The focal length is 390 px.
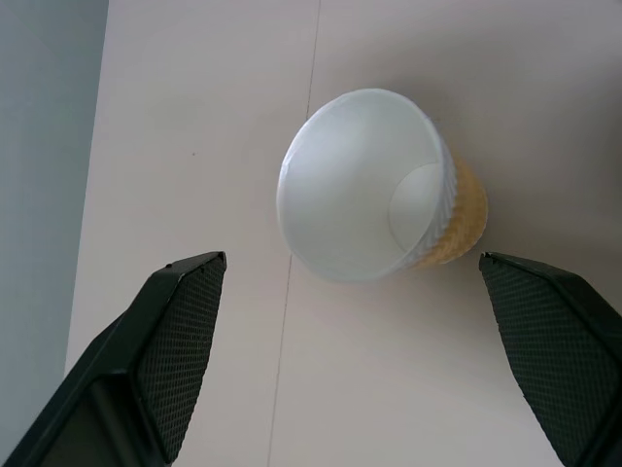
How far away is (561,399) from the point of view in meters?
0.071

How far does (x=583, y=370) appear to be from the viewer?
0.213 ft

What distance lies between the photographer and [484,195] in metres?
0.170

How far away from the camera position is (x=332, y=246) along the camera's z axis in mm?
163

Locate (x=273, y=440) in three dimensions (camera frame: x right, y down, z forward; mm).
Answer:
(-26, 140, 258)

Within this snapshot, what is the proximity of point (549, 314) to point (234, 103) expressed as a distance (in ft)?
0.921

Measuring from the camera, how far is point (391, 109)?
139 mm

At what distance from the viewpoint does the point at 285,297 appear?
257mm

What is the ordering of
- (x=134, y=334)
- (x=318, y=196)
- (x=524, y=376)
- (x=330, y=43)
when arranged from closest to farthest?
(x=134, y=334) → (x=524, y=376) → (x=318, y=196) → (x=330, y=43)

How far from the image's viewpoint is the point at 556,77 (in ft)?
0.545

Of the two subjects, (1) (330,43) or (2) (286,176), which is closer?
(2) (286,176)

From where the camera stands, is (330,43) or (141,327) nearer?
(141,327)

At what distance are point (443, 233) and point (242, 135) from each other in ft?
0.667

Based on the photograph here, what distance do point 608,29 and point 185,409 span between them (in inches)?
8.18

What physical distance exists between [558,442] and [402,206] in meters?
0.142

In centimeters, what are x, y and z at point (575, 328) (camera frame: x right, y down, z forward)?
(4.7, 1.6, 6.6)

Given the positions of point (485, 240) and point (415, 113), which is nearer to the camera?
point (415, 113)

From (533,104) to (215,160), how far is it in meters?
0.229

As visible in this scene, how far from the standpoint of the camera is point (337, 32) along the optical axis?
0.244 meters

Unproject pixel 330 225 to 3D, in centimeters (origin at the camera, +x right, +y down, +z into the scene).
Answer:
(0.9, -0.5, 16.9)

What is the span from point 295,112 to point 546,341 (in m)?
0.222

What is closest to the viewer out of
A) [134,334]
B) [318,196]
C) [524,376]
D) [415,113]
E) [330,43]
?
[134,334]

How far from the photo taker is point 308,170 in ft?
0.533
